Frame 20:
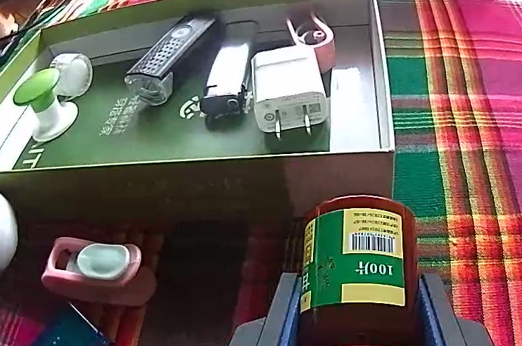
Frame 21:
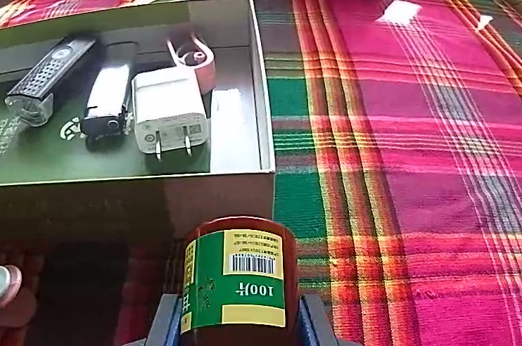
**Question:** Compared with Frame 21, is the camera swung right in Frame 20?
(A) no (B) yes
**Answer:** A

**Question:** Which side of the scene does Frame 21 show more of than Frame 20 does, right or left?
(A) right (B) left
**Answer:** A

